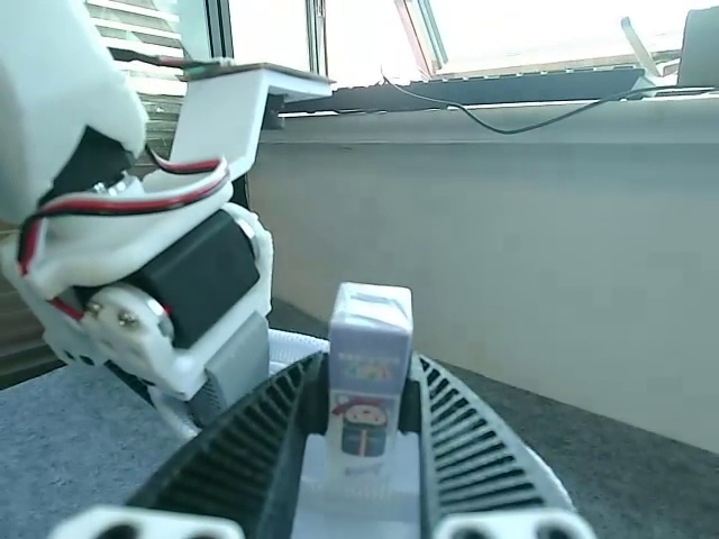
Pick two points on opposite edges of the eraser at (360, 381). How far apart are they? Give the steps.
True size ≈ 1.7 cm
Endpoints: (330, 381), (405, 383)
Size in pixels = √((405 − 330)² + (383 − 381)²) = 75 px
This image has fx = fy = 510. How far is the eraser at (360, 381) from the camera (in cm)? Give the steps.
Distance from the camera = focal length × true size ÷ size in pixels = 510 × 1.7 ÷ 75 = 11.6 cm
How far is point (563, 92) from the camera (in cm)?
39.4
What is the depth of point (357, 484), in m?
0.122
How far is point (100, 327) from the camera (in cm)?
12.2
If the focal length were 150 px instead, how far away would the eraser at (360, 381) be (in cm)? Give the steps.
Distance from the camera = focal length × true size ÷ size in pixels = 150 × 1.7 ÷ 75 = 3.4 cm
